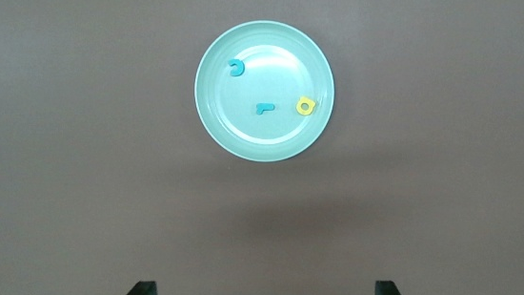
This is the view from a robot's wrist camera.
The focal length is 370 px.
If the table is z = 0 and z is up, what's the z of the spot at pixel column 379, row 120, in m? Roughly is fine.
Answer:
0.00 m
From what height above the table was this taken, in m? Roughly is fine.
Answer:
0.55 m
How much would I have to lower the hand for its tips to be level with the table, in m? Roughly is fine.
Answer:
0.40 m
